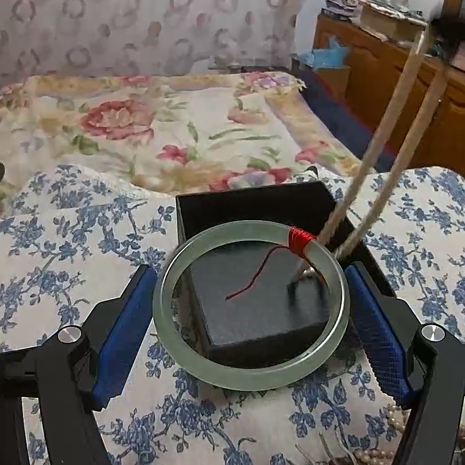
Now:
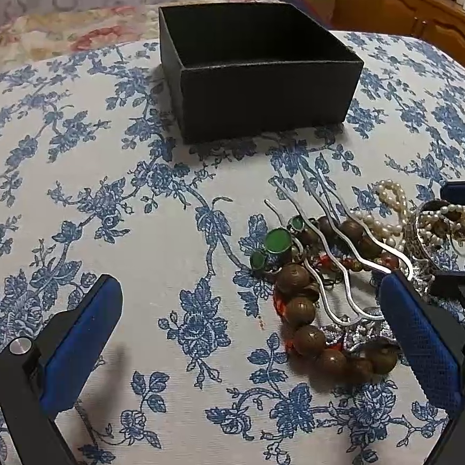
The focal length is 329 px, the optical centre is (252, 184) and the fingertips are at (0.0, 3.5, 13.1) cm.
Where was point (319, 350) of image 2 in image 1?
out of view
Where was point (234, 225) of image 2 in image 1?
[257, 464]
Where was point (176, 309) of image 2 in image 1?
out of view
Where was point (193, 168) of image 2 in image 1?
[219, 406]
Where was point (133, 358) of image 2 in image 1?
out of view
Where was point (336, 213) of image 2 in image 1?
[347, 445]
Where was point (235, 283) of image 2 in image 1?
out of view
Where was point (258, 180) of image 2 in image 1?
[280, 418]
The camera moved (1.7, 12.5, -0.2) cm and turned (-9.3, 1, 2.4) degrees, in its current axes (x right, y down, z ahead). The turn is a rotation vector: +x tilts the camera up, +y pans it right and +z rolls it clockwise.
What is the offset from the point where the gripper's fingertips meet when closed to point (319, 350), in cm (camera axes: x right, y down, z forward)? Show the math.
Match in image 1: out of view, so can't triangulate
Depth by eye: about 12.3 cm
Right of the camera: about 2.8 cm
Down from the camera: about 6.9 cm
From the fingertips = (right, down, depth) - fingertips = (2.8, 6.9, 12.3) - (0.0, 3.5, 13.1) = (2.8, 3.4, -0.8) cm
Between the fingers? no
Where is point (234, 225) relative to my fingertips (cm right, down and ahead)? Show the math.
Match in image 1: (257, 464)
Lens distortion: too large to triangulate
Depth by eye: about 17.7 cm
Right of the camera = (x - centre x) * depth / focal length = (234 - 252) * 17.7 / 329 = -1.0 cm
Down from the camera = (y - centre y) * depth / focal length = (225 - 184) * 17.7 / 329 = 2.2 cm
From the fingertips = (right, down, depth) - fingertips = (-1.0, 2.2, 17.7) - (0.0, 3.5, 13.1) = (-1.0, -1.3, 4.6) cm
Between the fingers? no
